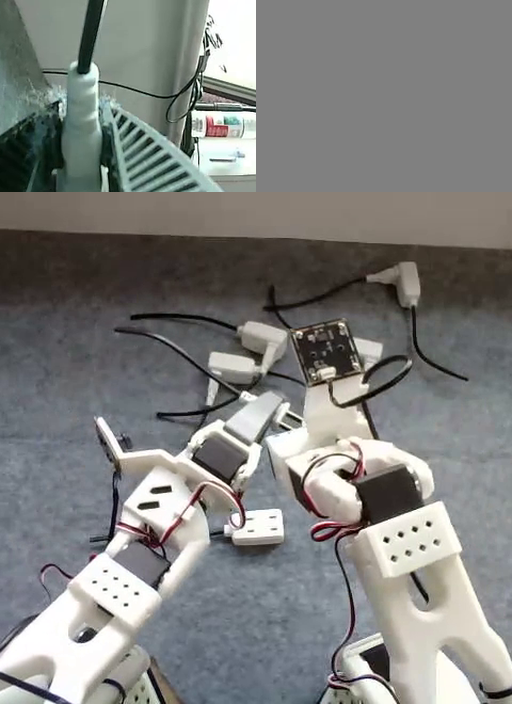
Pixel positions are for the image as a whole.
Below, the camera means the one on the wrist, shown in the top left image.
Prompt: If you measured straight from point (17, 34) to the white two-prong plug at (80, 150) with a ruler, what would you get? Roughly is fine.
Response: 52cm

Prompt: For this image, is the white two-prong plug at (80, 150) less than 6cm away from the camera? (yes/no)
Response: no

Prompt: Estimate depth: point (6, 157). Roughly is fine.
Response: 10cm

Prompt: Range to point (17, 34)? Roughly is fine.
Response: 60cm

Prompt: How far apart, point to point, are point (183, 94) and point (169, 74)? Roughly is fine.
Response: 6cm

Prompt: What's the length of the vector from point (100, 166) to point (6, 157)? Roughly is fine.
Response: 3cm

